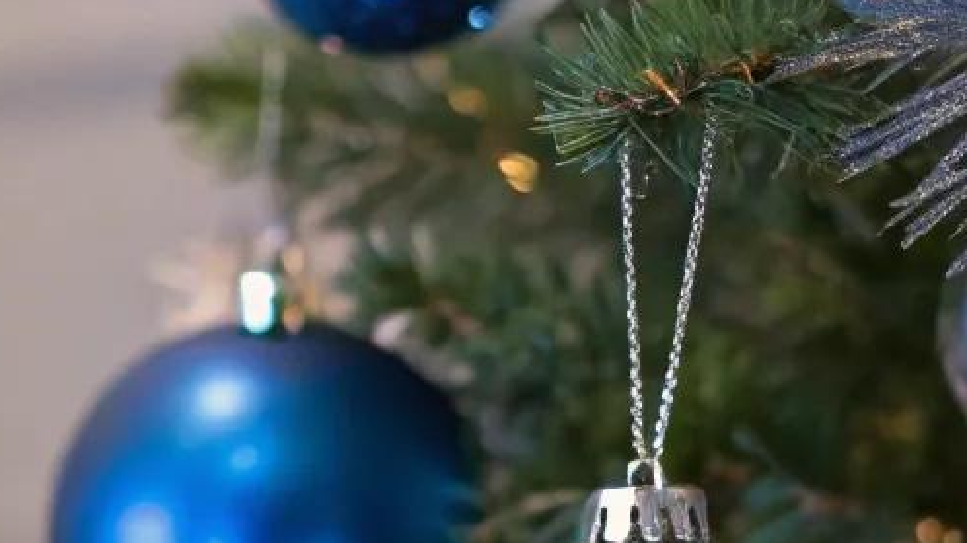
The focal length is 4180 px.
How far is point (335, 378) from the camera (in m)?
0.791
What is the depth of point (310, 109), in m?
0.888
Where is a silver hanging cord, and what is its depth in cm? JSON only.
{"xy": [637, 312], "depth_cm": 73.3}
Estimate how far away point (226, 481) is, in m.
0.781
